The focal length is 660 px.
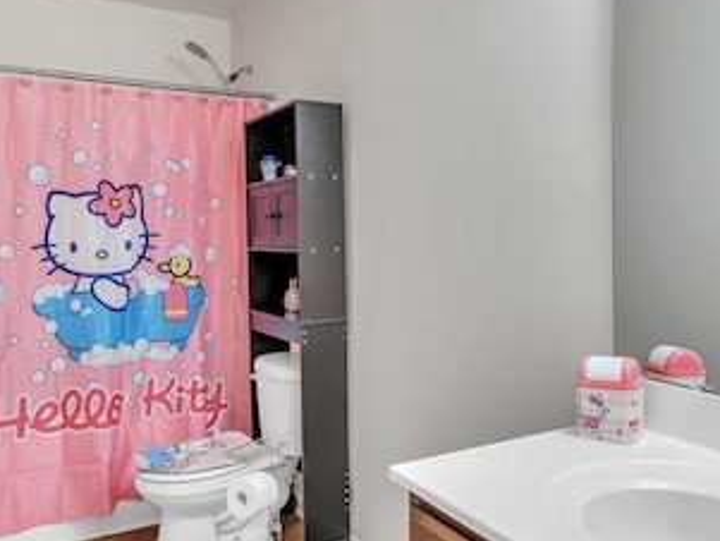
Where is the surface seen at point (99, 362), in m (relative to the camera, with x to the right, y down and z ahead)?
(-1.00, 0.35, 2.69)

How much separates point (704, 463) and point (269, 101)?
2379mm

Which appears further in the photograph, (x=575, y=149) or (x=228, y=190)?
(x=228, y=190)

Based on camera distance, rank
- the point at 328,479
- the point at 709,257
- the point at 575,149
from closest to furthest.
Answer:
the point at 709,257 < the point at 575,149 < the point at 328,479

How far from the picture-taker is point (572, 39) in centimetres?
147

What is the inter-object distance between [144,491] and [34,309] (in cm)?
80

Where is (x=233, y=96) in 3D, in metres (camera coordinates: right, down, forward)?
(-0.53, -0.75, 2.88)

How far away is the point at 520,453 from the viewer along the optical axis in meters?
1.24

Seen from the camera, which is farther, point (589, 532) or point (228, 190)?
point (228, 190)

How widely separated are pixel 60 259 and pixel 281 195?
0.87 meters

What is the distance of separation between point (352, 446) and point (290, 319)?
1.75 feet

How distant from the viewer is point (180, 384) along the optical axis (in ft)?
9.20

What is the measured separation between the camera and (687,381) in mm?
1248

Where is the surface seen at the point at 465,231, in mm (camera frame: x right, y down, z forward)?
(303, -113, 1833)

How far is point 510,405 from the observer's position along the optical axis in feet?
5.53

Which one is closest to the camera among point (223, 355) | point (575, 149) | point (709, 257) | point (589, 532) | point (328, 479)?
point (589, 532)

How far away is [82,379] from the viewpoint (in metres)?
2.68

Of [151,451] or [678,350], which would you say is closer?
[678,350]

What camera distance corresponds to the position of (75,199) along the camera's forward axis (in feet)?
8.67

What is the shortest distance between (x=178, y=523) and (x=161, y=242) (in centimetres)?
107

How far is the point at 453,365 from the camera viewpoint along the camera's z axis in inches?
75.0

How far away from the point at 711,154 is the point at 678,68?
0.63 ft

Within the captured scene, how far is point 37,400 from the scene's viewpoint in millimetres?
2620
